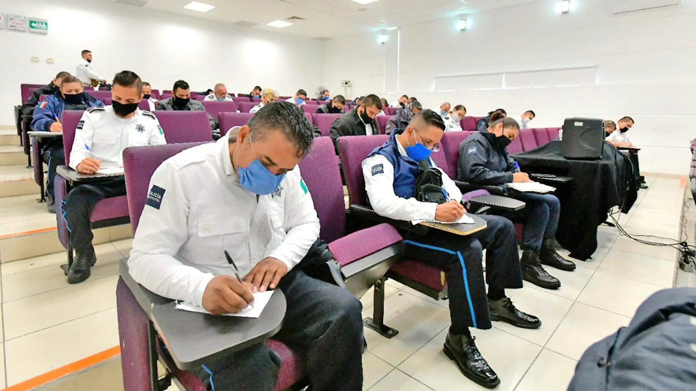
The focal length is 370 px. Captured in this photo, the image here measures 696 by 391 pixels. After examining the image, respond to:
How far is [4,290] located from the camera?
2002 millimetres

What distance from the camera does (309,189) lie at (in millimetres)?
1565

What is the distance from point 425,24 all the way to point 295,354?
10390 mm

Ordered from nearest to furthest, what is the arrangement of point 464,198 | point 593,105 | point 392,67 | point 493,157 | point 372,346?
point 372,346 < point 464,198 < point 493,157 < point 593,105 < point 392,67

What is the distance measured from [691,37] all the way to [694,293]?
8225 millimetres

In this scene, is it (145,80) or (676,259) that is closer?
(676,259)

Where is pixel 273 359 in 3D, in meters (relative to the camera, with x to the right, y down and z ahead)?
(-0.19, 0.42, 0.94)

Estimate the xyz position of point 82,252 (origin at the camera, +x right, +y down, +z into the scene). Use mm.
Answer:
(-1498, 320, 2092)

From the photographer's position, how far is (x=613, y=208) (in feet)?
14.5

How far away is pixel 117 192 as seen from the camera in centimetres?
214

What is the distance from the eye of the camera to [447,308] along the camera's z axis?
6.95 ft

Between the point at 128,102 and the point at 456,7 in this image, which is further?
the point at 456,7

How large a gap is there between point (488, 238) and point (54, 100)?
12.7 feet

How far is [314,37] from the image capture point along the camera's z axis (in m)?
12.2

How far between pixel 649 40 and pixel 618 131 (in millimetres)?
1822

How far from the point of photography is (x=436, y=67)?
979 cm

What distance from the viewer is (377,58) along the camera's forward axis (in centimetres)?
1134

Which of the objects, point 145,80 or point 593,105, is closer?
point 593,105

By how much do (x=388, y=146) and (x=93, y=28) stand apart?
30.7 ft

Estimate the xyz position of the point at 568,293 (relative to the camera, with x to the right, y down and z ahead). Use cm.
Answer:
(139, 62, 232)

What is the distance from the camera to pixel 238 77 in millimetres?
10969

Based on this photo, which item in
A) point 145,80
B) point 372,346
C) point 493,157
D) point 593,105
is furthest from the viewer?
point 145,80

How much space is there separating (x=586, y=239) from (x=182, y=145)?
2868 millimetres
